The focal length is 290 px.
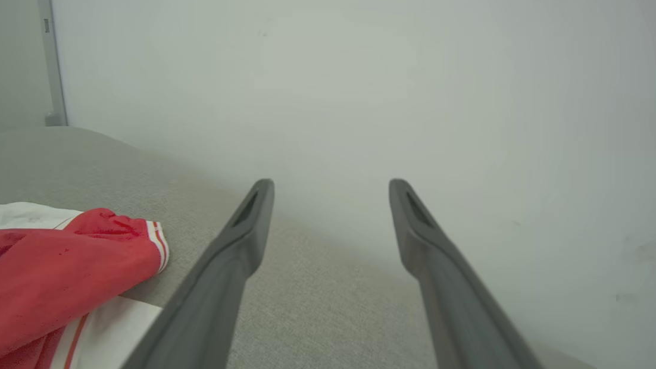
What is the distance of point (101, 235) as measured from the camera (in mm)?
316

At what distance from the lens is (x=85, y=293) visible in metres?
0.221

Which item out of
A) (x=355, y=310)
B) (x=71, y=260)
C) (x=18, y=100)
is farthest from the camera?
(x=18, y=100)

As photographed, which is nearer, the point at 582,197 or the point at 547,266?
the point at 582,197

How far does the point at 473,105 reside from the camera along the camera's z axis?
0.453 metres

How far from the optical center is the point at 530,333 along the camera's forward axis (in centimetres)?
53.1

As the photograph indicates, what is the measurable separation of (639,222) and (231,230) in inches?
23.57

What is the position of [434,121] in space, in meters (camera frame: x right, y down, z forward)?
(0.179, -0.106, 0.482)

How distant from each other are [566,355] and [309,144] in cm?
51.3

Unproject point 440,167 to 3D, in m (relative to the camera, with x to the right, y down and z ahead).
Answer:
(0.195, -0.030, 0.502)

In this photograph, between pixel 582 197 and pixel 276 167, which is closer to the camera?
pixel 582 197

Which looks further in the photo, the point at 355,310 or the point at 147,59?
the point at 147,59

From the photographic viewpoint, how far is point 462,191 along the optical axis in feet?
1.646

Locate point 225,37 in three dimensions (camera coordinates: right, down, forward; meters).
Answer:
(-0.210, -0.304, 0.580)

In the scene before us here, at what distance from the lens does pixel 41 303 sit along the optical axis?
19.6 centimetres

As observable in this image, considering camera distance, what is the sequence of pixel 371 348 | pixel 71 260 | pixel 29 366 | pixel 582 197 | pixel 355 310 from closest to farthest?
pixel 29 366 → pixel 71 260 → pixel 371 348 → pixel 355 310 → pixel 582 197

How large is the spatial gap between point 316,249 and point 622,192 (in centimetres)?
46.2

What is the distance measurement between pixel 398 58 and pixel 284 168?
0.311m

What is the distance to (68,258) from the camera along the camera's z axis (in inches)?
9.08

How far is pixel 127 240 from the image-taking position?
1.074ft

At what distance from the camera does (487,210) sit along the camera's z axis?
0.495 m

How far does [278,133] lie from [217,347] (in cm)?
56.1

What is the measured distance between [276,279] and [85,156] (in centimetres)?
41.5
